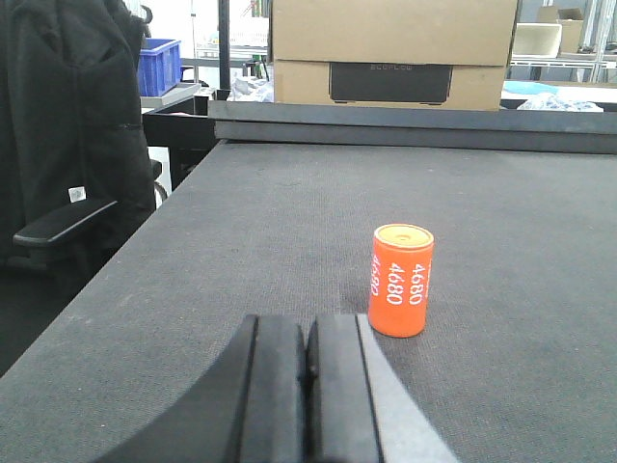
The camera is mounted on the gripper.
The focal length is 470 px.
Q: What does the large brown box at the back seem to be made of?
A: It seems to be made of cardboard.
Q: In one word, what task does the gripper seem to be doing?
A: Grasping
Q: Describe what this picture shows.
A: A small orange cylinder with numbers printed on it stands on a dark grey table in front of dark gripper fingers, with a chair on the left and boxes in the background.
Q: As seen in the photo, which lies farther from the camera: the spot at pixel (356, 422) or the black chair at (66, 222)? Return JSON.
A: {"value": "black chair at (66, 222)"}
